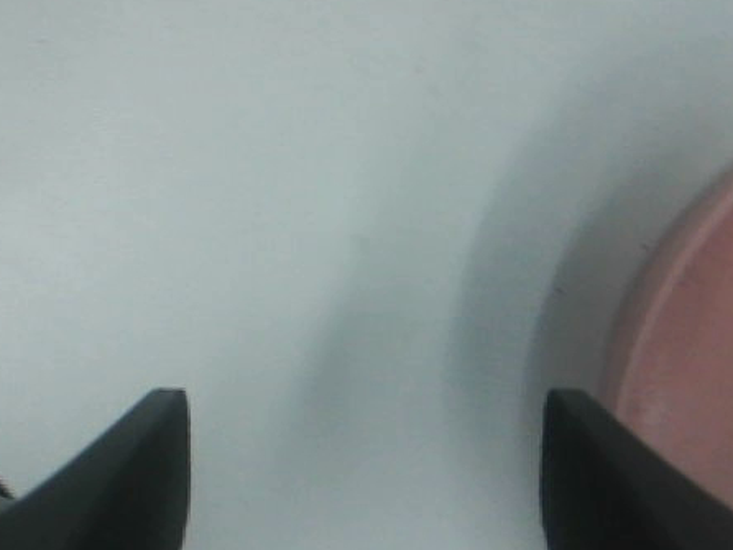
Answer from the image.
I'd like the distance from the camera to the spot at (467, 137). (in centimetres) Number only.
22.4

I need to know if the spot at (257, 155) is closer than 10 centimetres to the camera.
nope

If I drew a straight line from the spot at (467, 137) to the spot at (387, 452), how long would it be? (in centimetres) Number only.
8.9

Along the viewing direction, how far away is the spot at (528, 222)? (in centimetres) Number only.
22.9

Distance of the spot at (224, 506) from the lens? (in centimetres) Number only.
22.1

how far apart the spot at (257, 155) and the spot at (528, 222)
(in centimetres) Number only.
7.7

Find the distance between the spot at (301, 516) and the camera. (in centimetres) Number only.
22.4

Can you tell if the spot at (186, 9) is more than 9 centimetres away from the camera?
yep

